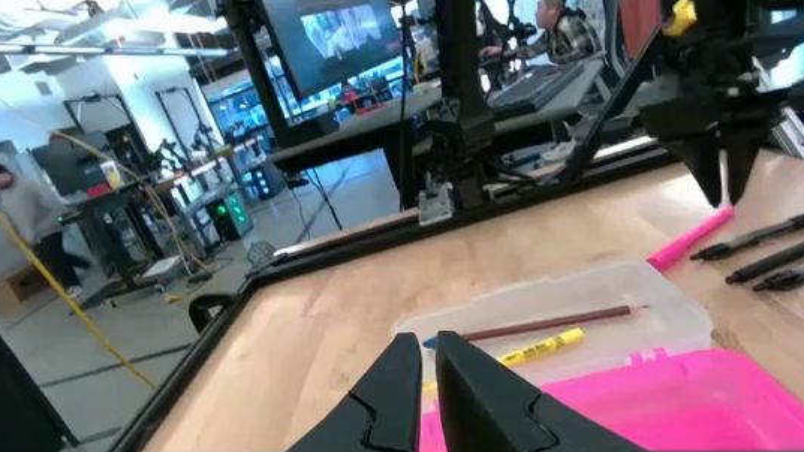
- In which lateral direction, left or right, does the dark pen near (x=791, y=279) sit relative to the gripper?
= right
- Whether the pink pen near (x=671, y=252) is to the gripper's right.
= Yes
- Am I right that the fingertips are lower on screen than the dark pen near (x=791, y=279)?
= Yes
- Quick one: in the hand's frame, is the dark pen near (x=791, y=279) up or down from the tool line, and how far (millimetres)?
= down 78
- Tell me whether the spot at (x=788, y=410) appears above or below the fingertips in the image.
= Below
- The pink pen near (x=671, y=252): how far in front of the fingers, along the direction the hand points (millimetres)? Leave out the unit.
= 324
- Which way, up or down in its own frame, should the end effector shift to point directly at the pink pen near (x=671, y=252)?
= down
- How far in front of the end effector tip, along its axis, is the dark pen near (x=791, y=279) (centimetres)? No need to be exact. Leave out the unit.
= 23
